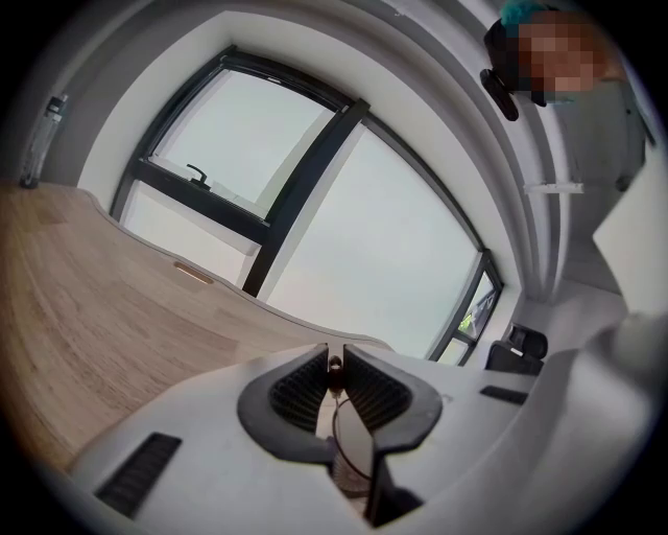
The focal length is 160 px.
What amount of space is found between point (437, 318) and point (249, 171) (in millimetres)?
1747

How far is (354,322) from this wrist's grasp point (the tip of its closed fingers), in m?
0.927

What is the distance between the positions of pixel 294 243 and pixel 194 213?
0.523m

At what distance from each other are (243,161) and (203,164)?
218mm

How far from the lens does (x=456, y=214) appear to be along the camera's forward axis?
1057 millimetres

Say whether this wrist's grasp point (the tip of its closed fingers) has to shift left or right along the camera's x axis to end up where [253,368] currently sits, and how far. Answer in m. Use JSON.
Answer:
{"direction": "left", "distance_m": 0.044}

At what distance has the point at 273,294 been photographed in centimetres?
80.0

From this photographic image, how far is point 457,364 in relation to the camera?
165.5 centimetres

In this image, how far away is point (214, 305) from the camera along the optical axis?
0.879 feet

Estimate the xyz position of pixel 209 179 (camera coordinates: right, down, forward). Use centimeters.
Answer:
(-61.3, -43.6, 59.8)

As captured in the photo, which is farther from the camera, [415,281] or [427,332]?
[427,332]

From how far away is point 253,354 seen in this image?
0.709 feet

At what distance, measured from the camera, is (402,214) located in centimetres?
93.6

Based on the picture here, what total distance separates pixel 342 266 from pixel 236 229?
0.575 metres

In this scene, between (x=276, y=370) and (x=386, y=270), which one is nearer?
(x=276, y=370)

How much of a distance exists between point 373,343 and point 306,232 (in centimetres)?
59.5

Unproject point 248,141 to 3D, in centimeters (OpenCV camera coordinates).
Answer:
(-42.4, -63.2, 61.0)

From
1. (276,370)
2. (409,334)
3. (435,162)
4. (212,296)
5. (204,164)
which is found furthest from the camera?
(409,334)

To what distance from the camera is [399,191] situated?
901 millimetres

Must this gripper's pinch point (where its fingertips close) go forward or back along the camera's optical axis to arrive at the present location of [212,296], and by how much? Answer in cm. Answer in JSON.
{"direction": "forward", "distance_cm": 18.2}

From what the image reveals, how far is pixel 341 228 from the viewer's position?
83.9 centimetres

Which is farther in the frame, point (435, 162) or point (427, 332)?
point (427, 332)

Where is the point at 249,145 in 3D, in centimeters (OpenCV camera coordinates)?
(-41.7, -60.9, 61.7)

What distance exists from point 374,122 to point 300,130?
438 mm

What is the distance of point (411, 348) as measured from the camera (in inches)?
47.77

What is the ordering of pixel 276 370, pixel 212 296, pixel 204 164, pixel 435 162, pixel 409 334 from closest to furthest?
pixel 276 370
pixel 212 296
pixel 204 164
pixel 435 162
pixel 409 334

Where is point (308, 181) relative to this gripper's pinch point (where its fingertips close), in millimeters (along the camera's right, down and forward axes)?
(-120, -436, 535)
